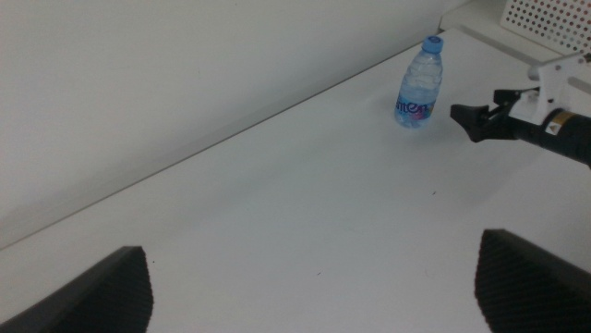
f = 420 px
Which of the white perforated panel and the bottle is at the greater distance from the camera? The white perforated panel.
Check the length of the bottle. 15.5 centimeters.
Give me the width of the bottle, please. 6.3 centimeters.
